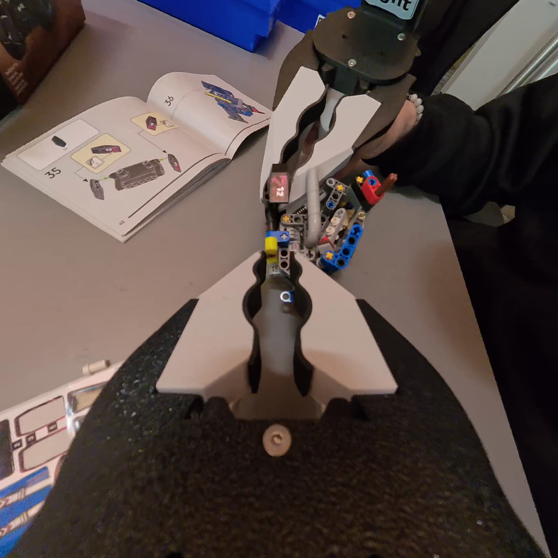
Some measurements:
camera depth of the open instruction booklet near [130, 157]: 7.5 inches.
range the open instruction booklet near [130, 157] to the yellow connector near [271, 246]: 5.9 inches.
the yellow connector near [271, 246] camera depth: 5.5 inches.
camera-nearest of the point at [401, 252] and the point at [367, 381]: The point at [367, 381].
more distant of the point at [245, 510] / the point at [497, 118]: The point at [497, 118].
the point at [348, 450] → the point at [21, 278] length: 7.5 inches.
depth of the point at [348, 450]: 1.9 inches.
